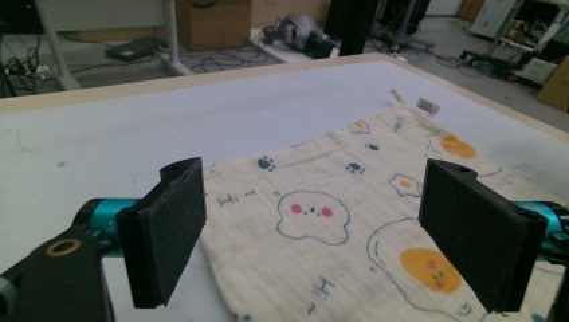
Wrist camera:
**Question:** Find the distance between the point at <223, 302> and the camera.
**Answer:** 6 inches

**Question:** The point at <216, 58> is less than 60 inches from camera, true?
**Answer:** No

**Question:** Please tell me the depth of the point at <348, 90> as seen from the camera.
**Answer:** 16 inches

**Question:** Which is closer to the camera if you compare the point at <269, 305> and the point at <325, 243>?
**Answer:** The point at <269, 305>

**Question:** Could you tell me how far apart the point at <325, 243> and the point at <269, 305> really are?
**Answer:** 2 inches

**Question:** How far away from the viewer does the point at <511, 89> sit?
**Answer:** 104 inches

**Question:** How far is the point at <348, 90> away from the point at <216, 58>?
**Answer:** 77 inches

